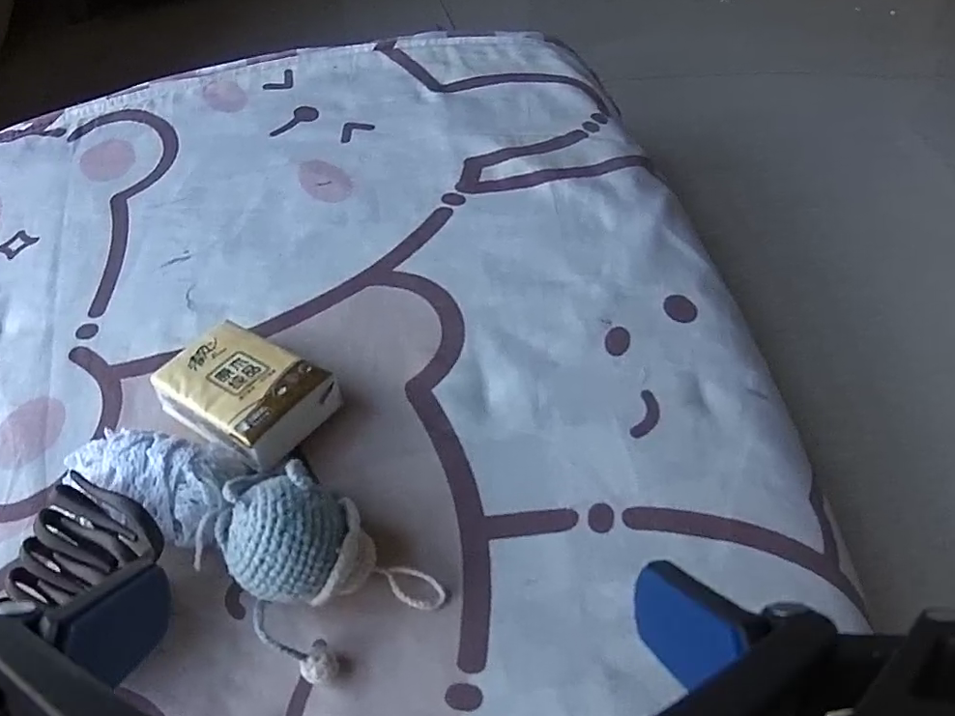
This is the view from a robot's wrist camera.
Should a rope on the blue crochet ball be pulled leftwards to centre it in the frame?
No
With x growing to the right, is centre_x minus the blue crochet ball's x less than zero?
No
